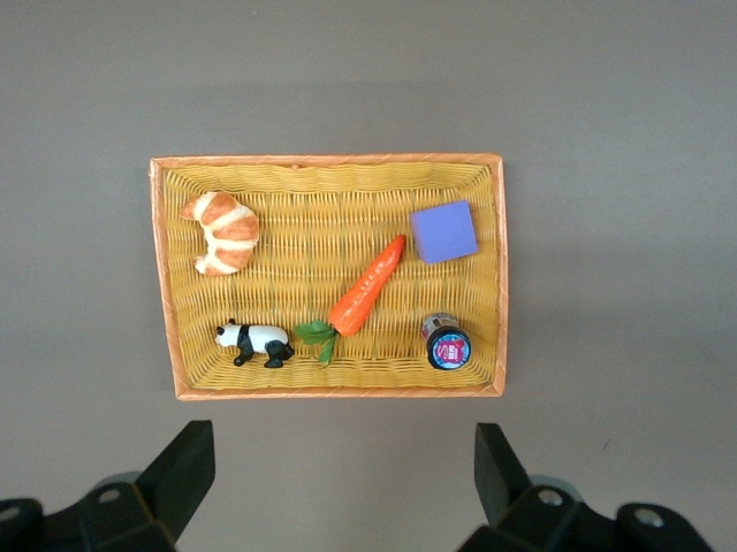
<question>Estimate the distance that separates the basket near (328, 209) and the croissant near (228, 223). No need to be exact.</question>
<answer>0.12 m</answer>
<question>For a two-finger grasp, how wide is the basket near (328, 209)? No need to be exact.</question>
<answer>0.28 m</answer>
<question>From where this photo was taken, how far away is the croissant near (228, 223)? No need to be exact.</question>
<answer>0.51 m</answer>
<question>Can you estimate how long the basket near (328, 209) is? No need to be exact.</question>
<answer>0.40 m</answer>
